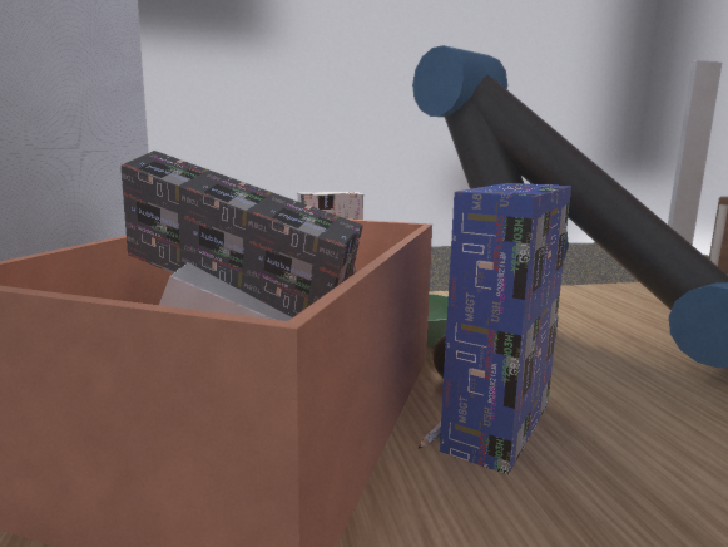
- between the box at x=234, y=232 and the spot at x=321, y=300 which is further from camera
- The box at x=234, y=232.
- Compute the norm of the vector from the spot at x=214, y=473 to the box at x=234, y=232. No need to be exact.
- 174 millimeters.
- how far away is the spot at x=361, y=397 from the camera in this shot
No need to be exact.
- 365 millimeters.
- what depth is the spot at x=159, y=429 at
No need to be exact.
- 284 millimeters.
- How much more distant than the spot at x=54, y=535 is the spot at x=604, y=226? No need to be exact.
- 310 millimeters.
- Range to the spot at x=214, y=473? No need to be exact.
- 279 millimeters.
